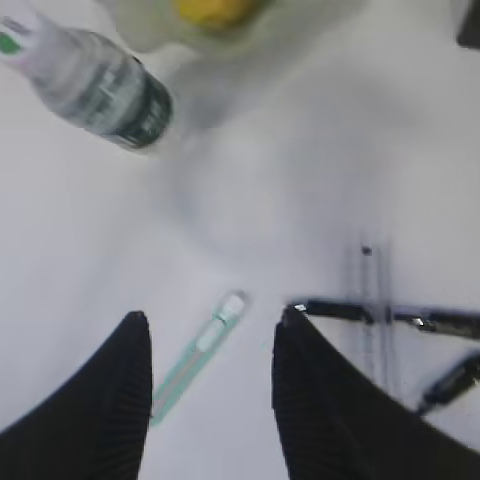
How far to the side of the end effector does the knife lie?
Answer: left: 11 mm
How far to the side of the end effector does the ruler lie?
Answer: right: 120 mm
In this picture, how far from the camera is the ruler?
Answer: 351 mm
